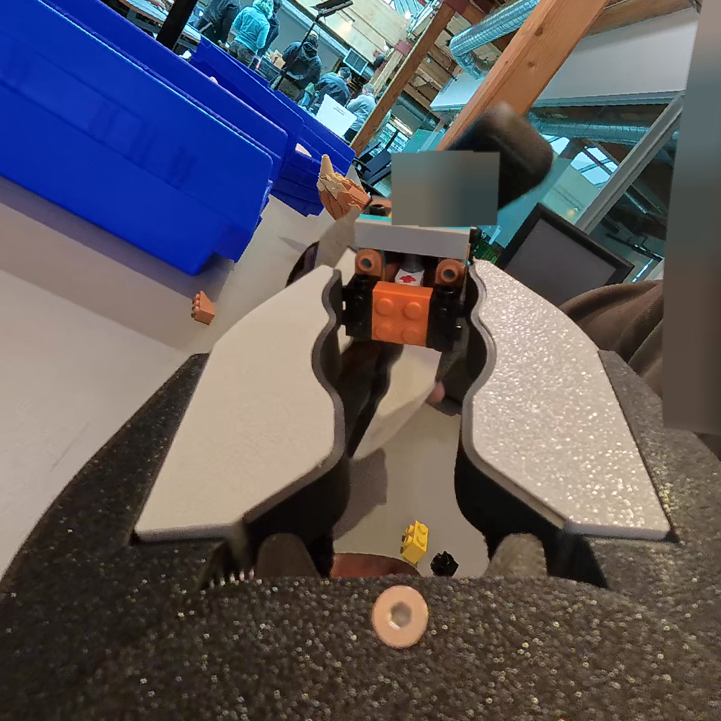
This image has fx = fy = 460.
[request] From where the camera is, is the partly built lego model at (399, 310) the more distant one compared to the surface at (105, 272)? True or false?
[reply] false
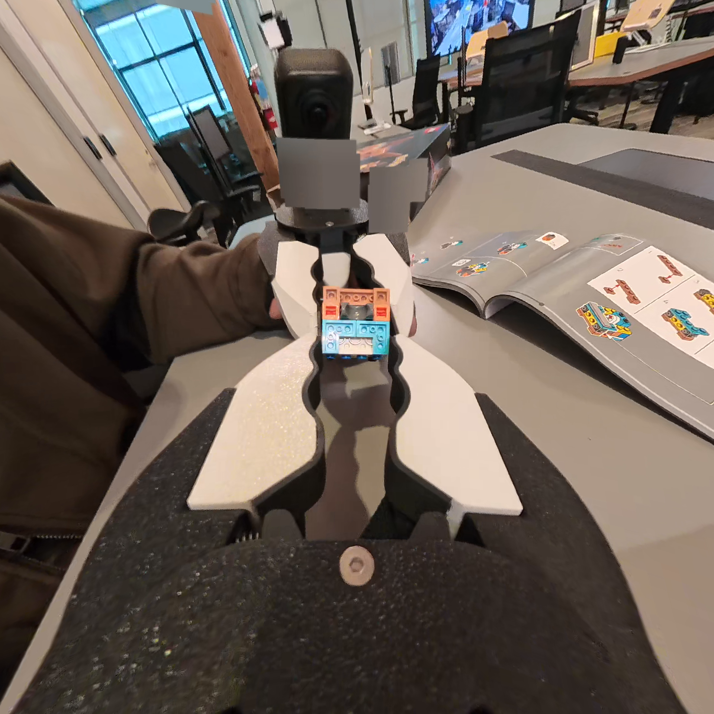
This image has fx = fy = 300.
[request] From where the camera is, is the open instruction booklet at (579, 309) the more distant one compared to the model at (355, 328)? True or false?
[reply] true
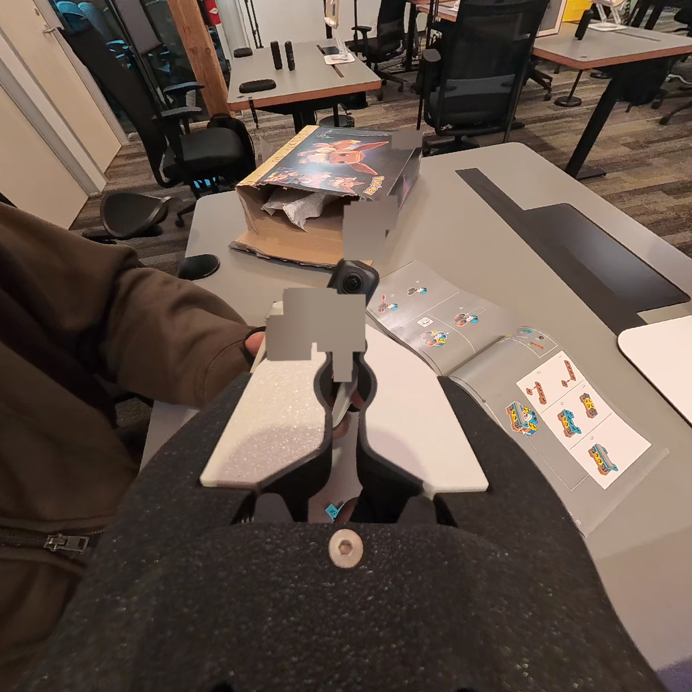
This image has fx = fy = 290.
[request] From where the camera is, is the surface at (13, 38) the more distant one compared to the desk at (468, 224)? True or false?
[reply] true
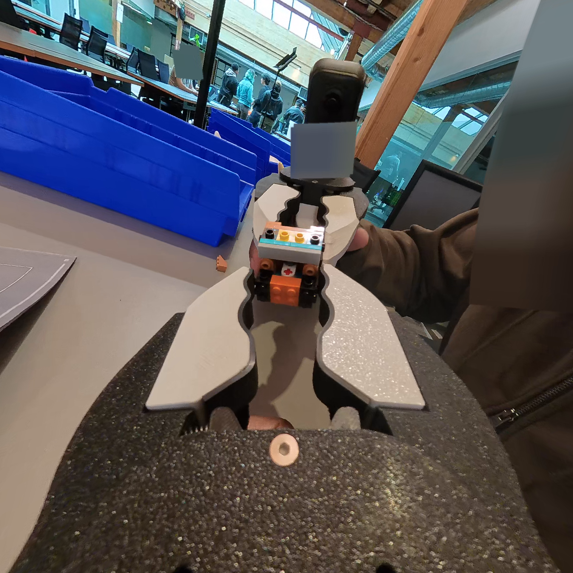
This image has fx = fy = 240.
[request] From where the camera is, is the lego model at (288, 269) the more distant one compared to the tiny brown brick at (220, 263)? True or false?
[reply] false
